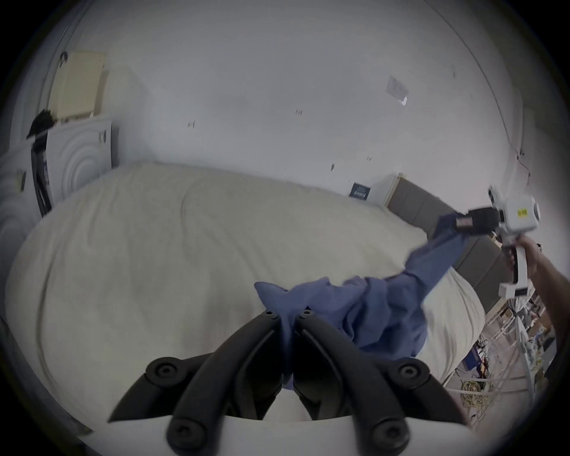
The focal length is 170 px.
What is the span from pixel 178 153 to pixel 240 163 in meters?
0.431

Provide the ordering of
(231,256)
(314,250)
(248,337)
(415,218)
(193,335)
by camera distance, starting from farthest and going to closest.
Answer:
(415,218) → (314,250) → (231,256) → (193,335) → (248,337)

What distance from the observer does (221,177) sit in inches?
32.88

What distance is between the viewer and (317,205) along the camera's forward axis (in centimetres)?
87.0

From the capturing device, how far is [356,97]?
86.4cm

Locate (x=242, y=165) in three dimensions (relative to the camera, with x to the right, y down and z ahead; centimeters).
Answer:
(-28.0, -41.3, 103.0)

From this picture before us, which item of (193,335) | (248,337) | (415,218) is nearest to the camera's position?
(248,337)

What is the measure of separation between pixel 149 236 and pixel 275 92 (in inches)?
39.03

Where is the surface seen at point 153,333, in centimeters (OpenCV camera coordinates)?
(-22.8, 18.1, 19.5)

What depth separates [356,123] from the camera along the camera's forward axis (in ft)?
3.227

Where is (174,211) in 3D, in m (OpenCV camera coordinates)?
(-0.359, -0.055, 0.468)

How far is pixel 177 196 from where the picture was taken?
0.548 meters

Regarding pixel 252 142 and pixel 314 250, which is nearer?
pixel 314 250

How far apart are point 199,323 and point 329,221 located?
64.9 cm

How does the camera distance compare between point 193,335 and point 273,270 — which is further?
point 273,270

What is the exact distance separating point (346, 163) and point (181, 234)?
46.10 inches

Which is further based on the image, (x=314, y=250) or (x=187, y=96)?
(x=187, y=96)

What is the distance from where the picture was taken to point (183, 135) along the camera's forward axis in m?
0.830

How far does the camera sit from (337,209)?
91.2cm

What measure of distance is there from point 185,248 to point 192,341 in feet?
0.756

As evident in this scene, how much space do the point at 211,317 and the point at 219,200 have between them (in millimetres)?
457

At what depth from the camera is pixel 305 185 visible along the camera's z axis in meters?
1.141

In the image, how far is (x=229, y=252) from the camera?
1.359 ft
